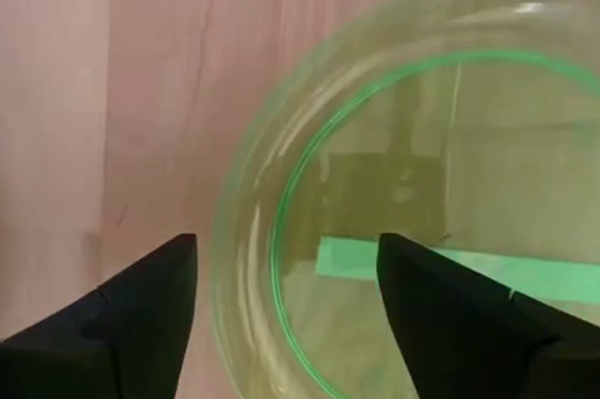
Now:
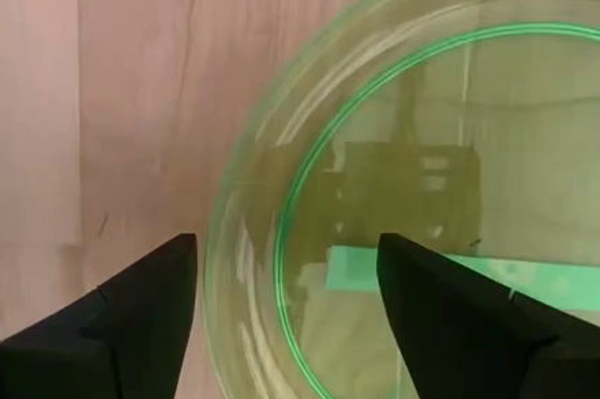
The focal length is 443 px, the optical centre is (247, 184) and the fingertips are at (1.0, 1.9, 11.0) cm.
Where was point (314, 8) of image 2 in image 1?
[306, 36]
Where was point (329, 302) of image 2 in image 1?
[319, 286]
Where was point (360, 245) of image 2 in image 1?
[347, 236]
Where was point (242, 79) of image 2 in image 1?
[245, 93]
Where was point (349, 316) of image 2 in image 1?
[338, 300]
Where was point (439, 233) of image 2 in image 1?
[414, 228]
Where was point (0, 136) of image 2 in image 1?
[36, 135]
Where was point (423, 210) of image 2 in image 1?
[399, 208]
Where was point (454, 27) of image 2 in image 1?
[427, 52]
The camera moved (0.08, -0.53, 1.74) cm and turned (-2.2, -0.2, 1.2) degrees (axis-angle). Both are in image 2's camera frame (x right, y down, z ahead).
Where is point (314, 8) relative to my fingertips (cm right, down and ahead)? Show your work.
In image 1: (306, 36)
Lens distortion: small
With the camera's turn undone = (306, 36) rotated by (2.2, 0.2, -1.2) degrees = (305, 16)
Disparity in x = 305 − 314 = -9 px, too small to triangulate
Depth ≈ 10.4 cm
Right of the camera = (x − centre x) × depth ÷ focal length = (314 − 247) × 10.4 ÷ 443 = 1.6 cm
Down from the camera = (y − centre y) × depth ÷ focal length = (8 − 184) × 10.4 ÷ 443 = -4.1 cm
From the fingertips = (right, down, depth) − fingertips = (1.6, -4.1, 10.4) − (1.0, 1.9, 11.0) = (0.6, -6.0, -0.6) cm
Between the fingers? no
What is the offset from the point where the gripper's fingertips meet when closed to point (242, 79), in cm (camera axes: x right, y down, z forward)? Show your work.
In image 1: (245, 93)
Lens distortion: small
With the camera's turn undone = (245, 93) rotated by (2.2, 0.2, -1.2) degrees = (244, 75)
Disparity in y = 75 − 79 = -4 px, too small to triangulate
Depth ≈ 10.7 cm
Right of the camera = (x − centre x) × depth ÷ focal length = (242 − 247) × 10.7 ÷ 443 = -0.1 cm
Down from the camera = (y − centre y) × depth ÷ focal length = (79 − 184) × 10.7 ÷ 443 = -2.5 cm
From the fingertips = (right, down, depth) − fingertips = (-0.1, -2.5, 10.7) − (1.0, 1.9, 11.0) = (-1.1, -4.4, -0.3) cm
Between the fingers? no
